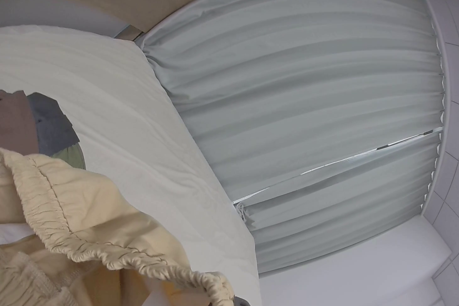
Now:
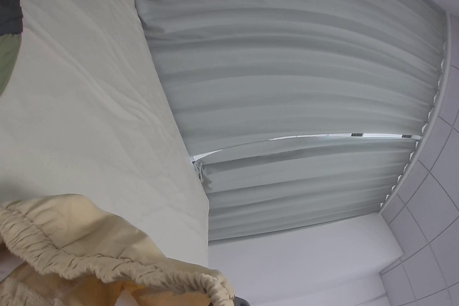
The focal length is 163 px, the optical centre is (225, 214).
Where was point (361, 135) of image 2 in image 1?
[386, 146]
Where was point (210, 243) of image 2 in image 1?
[260, 275]
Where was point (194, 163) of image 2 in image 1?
[236, 206]
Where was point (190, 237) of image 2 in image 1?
[245, 279]
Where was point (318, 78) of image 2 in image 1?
[334, 106]
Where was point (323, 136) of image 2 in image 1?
[351, 158]
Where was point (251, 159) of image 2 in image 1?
[288, 194]
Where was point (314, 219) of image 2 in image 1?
[358, 237]
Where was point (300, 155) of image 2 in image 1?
[333, 181]
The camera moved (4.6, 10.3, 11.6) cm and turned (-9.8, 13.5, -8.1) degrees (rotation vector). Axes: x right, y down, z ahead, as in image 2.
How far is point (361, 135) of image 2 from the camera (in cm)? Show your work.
Match in image 1: (386, 146)
Lens distortion: too large to triangulate
Depth by eye ~ 114.8 cm
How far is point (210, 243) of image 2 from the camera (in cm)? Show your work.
Match in image 1: (260, 275)
Lens distortion: small
With the camera's turn undone = (260, 275) rotated by (9.8, -13.5, 8.1) degrees = (214, 245)
Disparity in x = 214 - 210 = 4 px, too small to triangulate
Depth by eye ~ 229.4 cm
